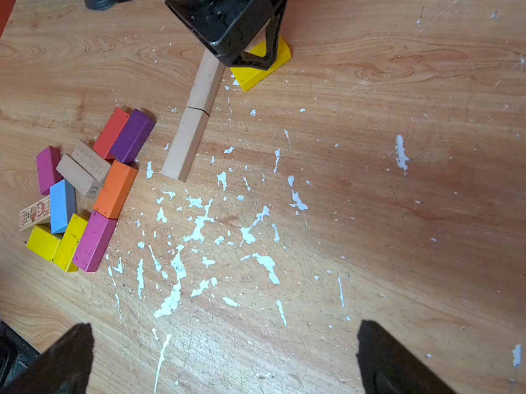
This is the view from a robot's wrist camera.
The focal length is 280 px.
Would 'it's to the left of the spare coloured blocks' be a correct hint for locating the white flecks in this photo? no
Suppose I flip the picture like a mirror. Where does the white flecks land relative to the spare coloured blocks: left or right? left
